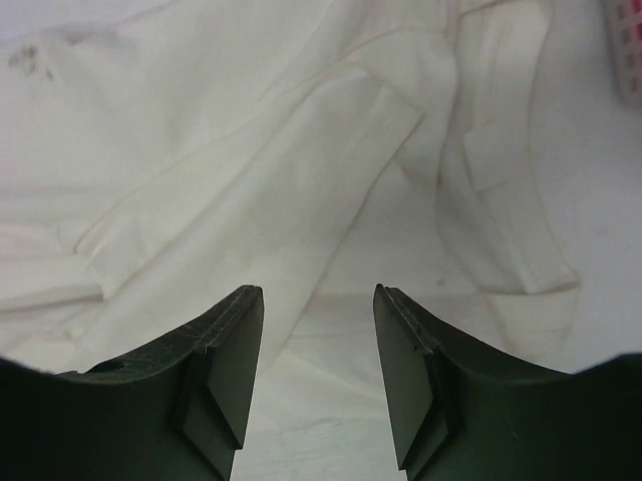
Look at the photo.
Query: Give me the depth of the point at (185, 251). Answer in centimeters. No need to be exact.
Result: approximately 22cm
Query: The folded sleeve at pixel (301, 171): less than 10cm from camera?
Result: no
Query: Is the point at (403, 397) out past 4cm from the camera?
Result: yes
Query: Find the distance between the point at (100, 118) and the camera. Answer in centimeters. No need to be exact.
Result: approximately 21cm
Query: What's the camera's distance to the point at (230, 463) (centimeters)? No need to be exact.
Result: approximately 10cm
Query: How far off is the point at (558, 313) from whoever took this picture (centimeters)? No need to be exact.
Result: approximately 22cm
